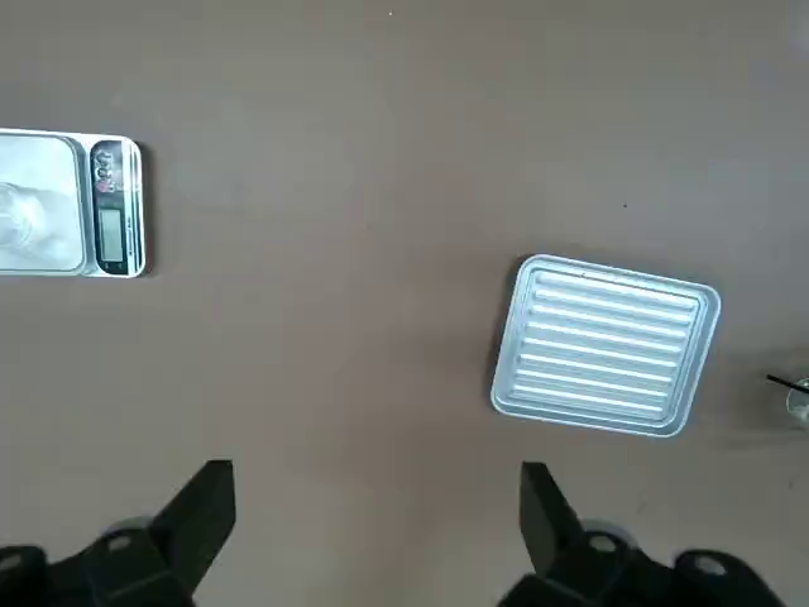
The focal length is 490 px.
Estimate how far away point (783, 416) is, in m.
0.64
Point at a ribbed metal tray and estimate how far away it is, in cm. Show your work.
Position in the image: (604, 344)
Edges: (591, 426), (621, 269)
Apparent size = sqrt((621 - 591)**2 + (426 - 269)**2) = 160 px
Actual size ~ 19.9 cm
Distance = focal length * actual size / apparent size = 490 * 19.9 / 160 = 60.9 cm
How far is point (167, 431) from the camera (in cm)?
58.7
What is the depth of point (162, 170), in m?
0.53
